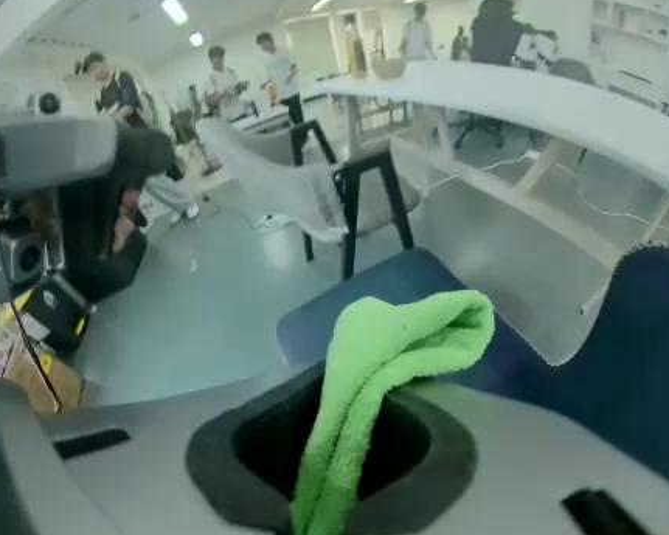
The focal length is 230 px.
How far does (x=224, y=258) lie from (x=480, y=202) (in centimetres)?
153.8

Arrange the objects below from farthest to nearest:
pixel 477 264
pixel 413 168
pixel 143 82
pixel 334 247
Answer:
pixel 143 82
pixel 413 168
pixel 334 247
pixel 477 264

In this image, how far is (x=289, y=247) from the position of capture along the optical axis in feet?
4.199

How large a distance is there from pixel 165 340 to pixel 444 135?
1508 millimetres

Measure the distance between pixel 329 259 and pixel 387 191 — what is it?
2.147ft

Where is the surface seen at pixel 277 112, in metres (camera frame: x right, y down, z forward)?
(-0.542, -1.441, 1.883)

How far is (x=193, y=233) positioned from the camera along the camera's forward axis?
1.641 meters

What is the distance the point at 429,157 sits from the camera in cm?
77.7

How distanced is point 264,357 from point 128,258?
4.543ft

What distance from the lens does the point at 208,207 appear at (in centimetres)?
188.9

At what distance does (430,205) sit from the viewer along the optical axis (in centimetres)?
125.1

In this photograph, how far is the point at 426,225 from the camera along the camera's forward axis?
3.811 feet

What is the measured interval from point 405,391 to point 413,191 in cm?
66.0

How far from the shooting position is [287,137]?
2.461 ft

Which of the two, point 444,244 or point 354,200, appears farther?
point 444,244

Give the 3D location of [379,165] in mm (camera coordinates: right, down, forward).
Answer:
(97, -219, 467)

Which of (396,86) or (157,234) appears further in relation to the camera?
(157,234)

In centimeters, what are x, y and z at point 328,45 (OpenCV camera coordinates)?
(-16.7, -553.6, 441.6)

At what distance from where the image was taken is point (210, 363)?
2.966 ft

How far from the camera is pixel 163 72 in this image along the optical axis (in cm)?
287.3

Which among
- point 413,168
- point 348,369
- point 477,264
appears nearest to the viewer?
point 348,369

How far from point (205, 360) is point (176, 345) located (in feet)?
0.734

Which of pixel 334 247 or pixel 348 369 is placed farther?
pixel 334 247
